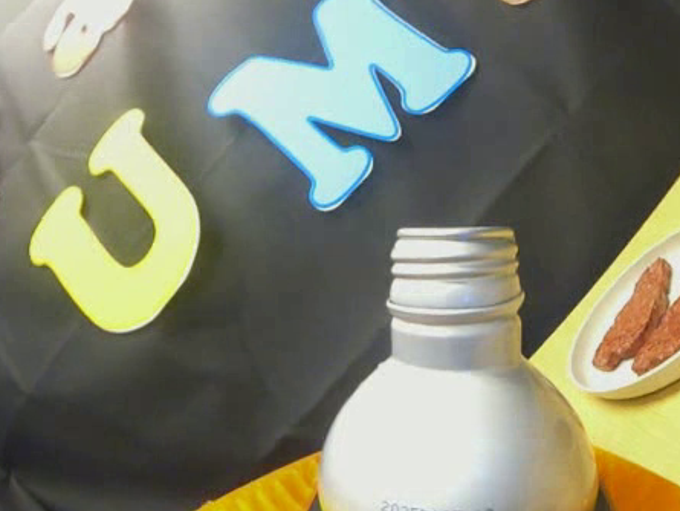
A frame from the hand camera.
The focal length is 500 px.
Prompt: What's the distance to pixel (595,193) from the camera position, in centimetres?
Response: roughly 61.0 centimetres

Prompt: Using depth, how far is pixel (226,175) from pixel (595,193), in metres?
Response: roughly 0.510 metres

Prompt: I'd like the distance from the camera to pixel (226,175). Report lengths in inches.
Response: roughly 27.0 inches

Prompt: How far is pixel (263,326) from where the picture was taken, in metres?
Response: roughly 0.657 metres

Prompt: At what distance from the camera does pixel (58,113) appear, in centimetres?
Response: roughly 76.4 centimetres

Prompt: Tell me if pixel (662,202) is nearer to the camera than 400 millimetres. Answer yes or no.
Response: no

